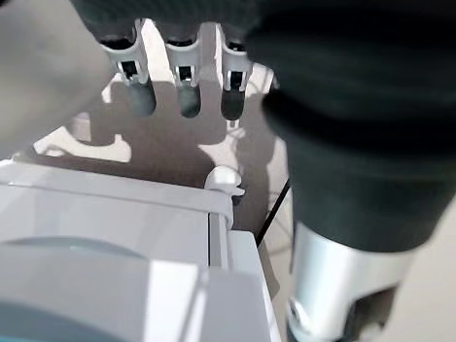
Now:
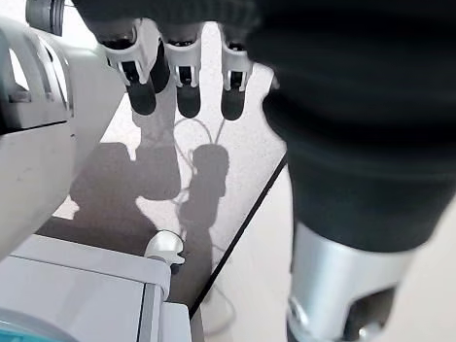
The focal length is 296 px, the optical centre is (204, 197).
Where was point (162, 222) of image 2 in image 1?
[219, 158]
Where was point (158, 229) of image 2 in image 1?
[216, 164]
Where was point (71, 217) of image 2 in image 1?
[131, 160]
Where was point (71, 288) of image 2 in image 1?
[142, 219]
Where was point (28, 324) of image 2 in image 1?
[110, 248]
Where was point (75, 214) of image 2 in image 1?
[134, 156]
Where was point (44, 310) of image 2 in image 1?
[122, 237]
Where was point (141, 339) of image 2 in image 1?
[213, 260]
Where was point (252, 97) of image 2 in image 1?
out of view
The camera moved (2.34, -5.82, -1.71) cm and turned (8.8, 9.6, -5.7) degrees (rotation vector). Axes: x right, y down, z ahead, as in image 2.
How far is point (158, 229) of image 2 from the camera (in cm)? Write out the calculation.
Match in image 1: (216, 164)
Lens distortion: small
Corrected for the turn = (216, 164) rotated by (-8.8, -9.6, 5.7) degrees = (167, 208)
Parallax in y = 208 − 229 = -21 px
Pixels from centre = 208 − 197 = 11 px
Depth = (focal length × move down − pixels from centre × move ahead) ÷ parallax = (296 × (-5.82) − 11 × (-1.71)) ÷ (-21) = (-1722.72 − (-18.81)) ÷ (-21) = -1703.91 ÷ (-21) = 81.1 cm
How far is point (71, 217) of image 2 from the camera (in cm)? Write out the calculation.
Match in image 1: (131, 160)
Lens distortion: small
Corrected for the turn = (131, 160) rotated by (-8.8, -9.6, 5.7) degrees = (79, 195)
Parallax in y = 195 − 217 = -22 px
Pixels from centre = 195 − 197 = -2 px
Depth = (focal length × move down − pixels from centre × move ahead) ÷ parallax = (296 × (-5.82) − (-2) × (-1.71)) ÷ (-22) = (-1722.72 − 3.42) ÷ (-22) = -1726.14 ÷ (-22) = 78.5 cm
